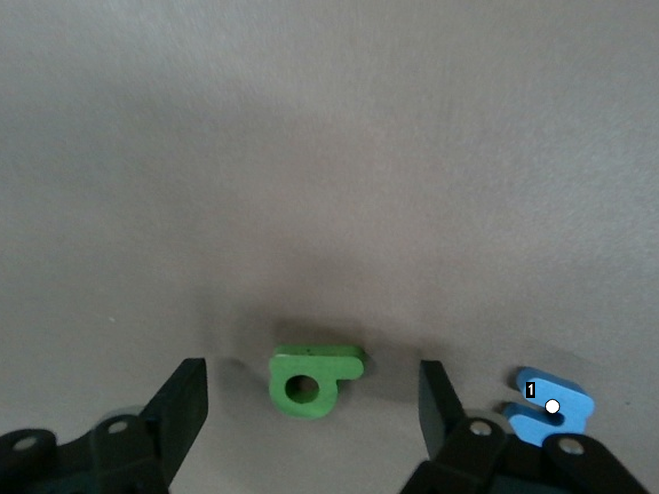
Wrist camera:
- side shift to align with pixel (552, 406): right: 3.1 inches
